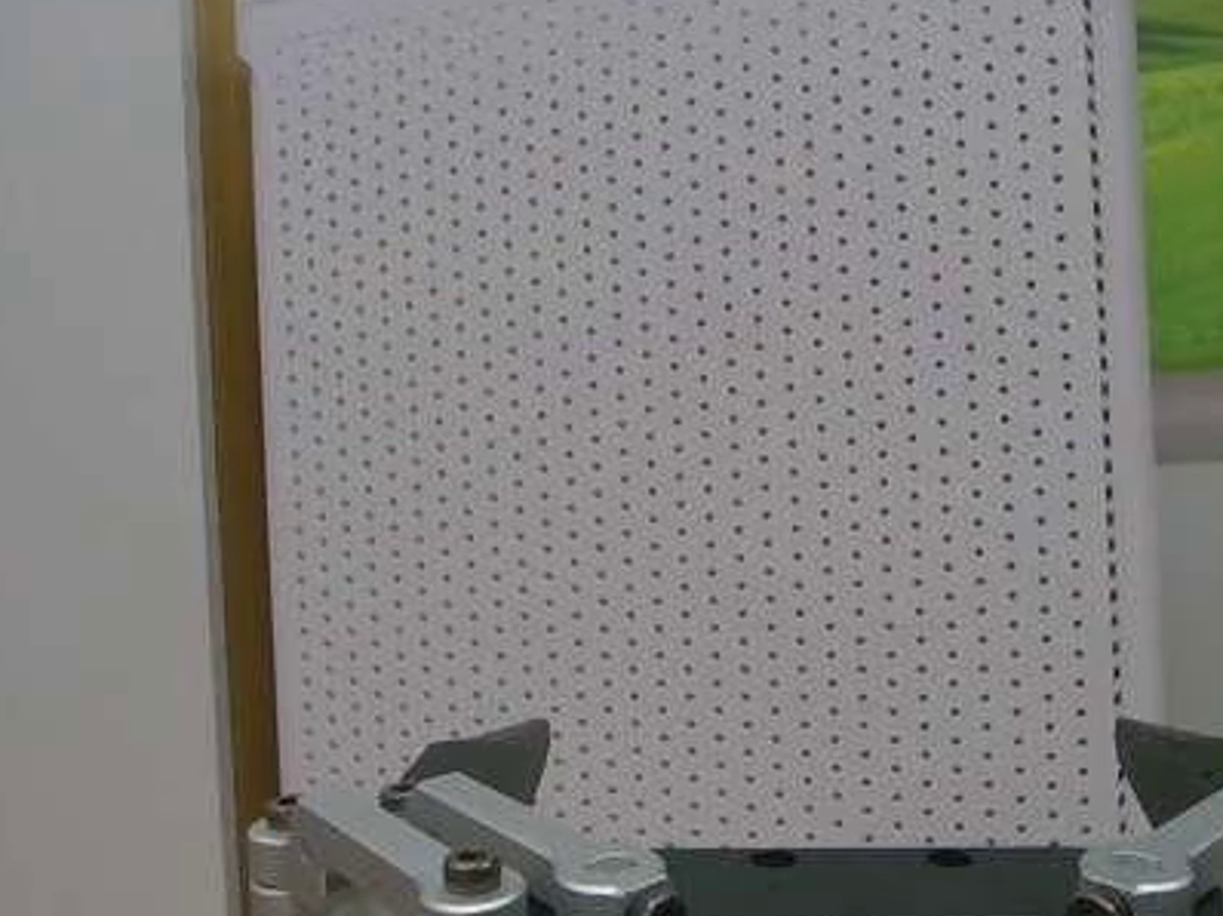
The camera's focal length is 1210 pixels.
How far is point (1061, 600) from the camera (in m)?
0.644
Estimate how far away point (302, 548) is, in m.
0.761
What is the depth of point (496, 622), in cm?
72.7
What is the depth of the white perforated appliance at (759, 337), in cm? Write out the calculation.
Real span ≈ 53.4 cm
Edges: (264, 359), (1145, 321)
Apparent span = √((1145 − 264)² + (359 − 321)²) = 882 px
Distance = focal length × real span ÷ apparent span = 1210 × 53.4 ÷ 882 = 73.3 cm
